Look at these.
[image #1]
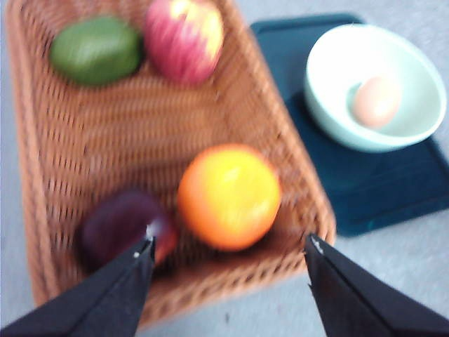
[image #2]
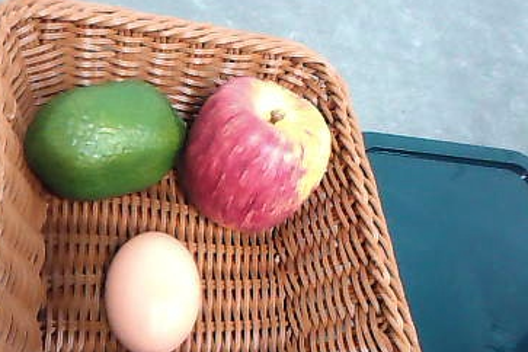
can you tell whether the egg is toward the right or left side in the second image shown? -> left
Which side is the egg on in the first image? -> right
